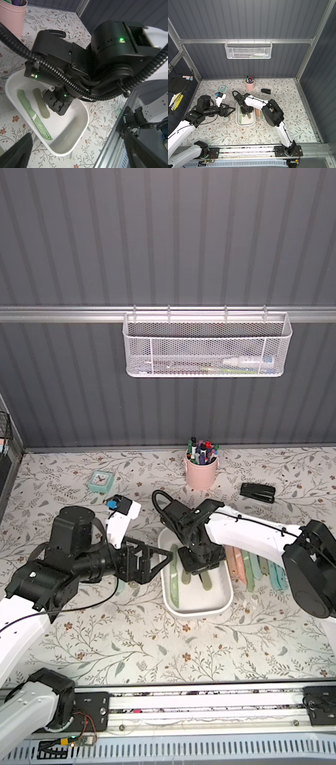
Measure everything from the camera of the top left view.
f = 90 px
What left-right shift would put the TCP in line with the matte green sheathed knife at (31, 110)? A rough figure will do. Left by 14 cm
Is the gripper currently to the right of the slim olive folding knife at (41, 104), so that it must move left? (Y/N) Y
Advance the TCP 10 cm along its approach direction: would it remain short of the slim olive folding knife at (41, 104)? (Y/N) Y
